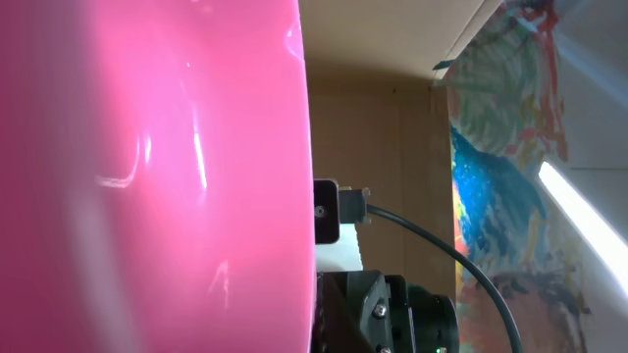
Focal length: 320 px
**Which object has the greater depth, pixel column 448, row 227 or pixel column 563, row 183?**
Pixel column 563, row 183

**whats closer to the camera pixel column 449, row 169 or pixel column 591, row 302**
Pixel column 449, row 169

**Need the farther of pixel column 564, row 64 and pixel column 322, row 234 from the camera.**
Pixel column 564, row 64

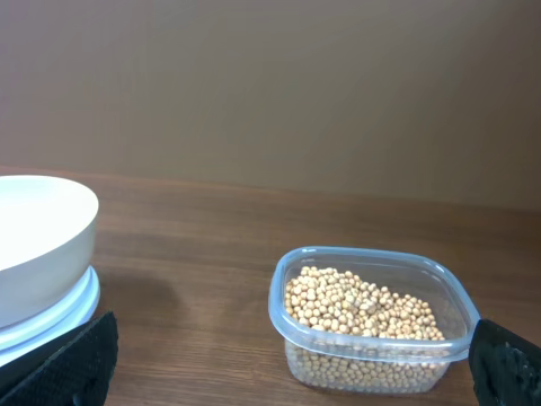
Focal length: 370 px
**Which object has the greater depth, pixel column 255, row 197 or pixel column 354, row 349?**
Pixel column 255, row 197

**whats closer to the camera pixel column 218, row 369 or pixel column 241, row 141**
Pixel column 218, row 369

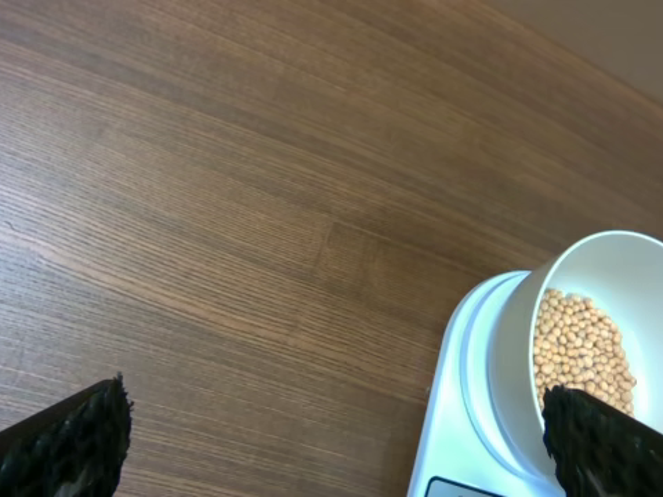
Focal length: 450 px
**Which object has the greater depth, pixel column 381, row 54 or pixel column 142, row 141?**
Pixel column 381, row 54

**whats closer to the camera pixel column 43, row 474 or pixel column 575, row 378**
Pixel column 43, row 474

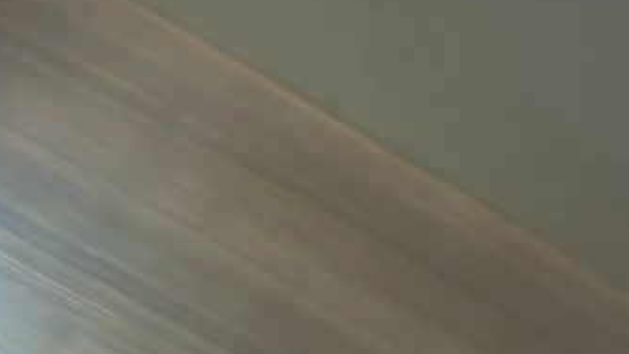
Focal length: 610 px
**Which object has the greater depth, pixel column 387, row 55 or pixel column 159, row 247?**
Pixel column 387, row 55

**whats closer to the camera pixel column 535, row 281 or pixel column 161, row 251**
Pixel column 161, row 251

